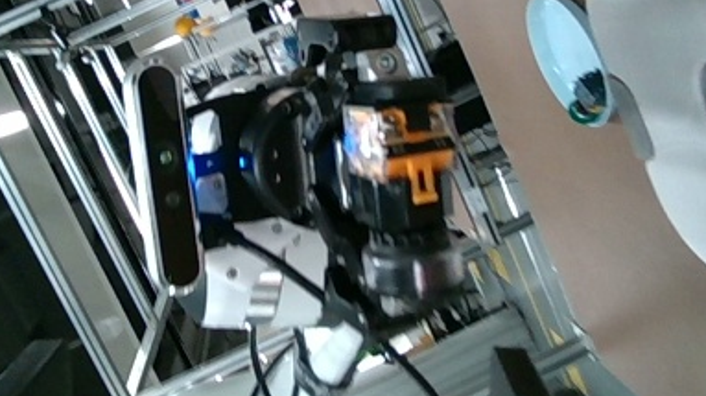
Moving straight along its axis, the tool tip reaches the level of the orange switch at pixel (395,174) after 12 cm.
To bring the jaws onto the orange switch at pixel (395,174) vertically in the wrist view, the gripper should travel 2 cm up.
The left-right offset of the orange switch at pixel (395,174) with respect to the end effector is 4 cm to the right.
